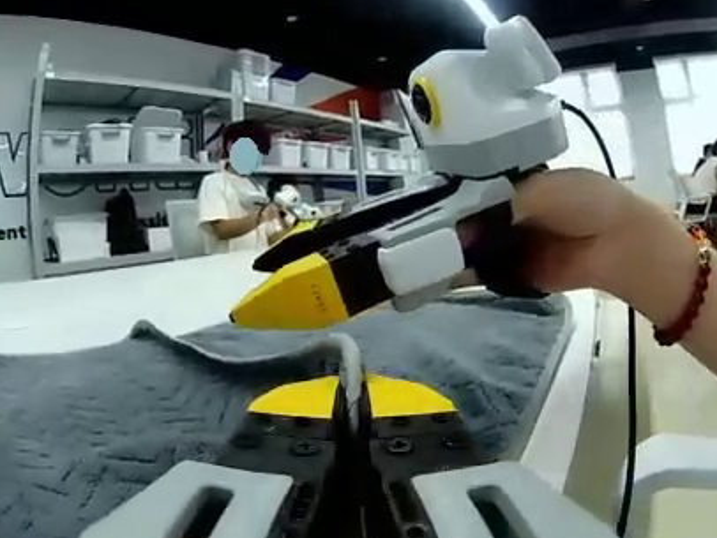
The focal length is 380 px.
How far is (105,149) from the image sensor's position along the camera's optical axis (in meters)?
1.738

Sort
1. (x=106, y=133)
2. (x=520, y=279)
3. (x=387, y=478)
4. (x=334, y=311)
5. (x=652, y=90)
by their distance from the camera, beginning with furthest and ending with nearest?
(x=652, y=90)
(x=106, y=133)
(x=520, y=279)
(x=334, y=311)
(x=387, y=478)

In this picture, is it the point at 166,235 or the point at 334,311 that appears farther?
the point at 166,235

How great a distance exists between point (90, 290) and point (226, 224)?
91.4 cm

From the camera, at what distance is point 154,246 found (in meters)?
2.302

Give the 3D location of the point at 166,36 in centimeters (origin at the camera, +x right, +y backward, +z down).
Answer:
(-170.1, -250.4, -198.9)

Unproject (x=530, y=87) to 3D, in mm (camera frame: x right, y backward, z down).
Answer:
(82, -146, -81)

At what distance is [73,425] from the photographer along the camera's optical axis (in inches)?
6.25

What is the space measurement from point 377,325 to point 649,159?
5.856m

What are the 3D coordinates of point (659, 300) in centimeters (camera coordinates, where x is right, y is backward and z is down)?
(16.7, -15.9, 2.6)

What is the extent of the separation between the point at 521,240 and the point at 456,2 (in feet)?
12.605

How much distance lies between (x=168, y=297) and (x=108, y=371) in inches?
13.28

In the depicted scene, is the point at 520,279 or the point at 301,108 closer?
the point at 520,279

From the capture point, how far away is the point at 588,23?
3264mm

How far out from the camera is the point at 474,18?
323.3 cm

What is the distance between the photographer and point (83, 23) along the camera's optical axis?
184.9 cm

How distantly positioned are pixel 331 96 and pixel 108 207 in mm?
3038

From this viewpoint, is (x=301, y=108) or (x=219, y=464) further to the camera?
(x=301, y=108)

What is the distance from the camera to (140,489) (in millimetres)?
123

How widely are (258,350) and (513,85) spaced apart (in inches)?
11.06

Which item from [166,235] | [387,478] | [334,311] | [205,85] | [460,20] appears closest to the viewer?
[387,478]

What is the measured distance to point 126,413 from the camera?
0.610 ft

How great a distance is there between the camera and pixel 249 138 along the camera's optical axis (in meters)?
1.569
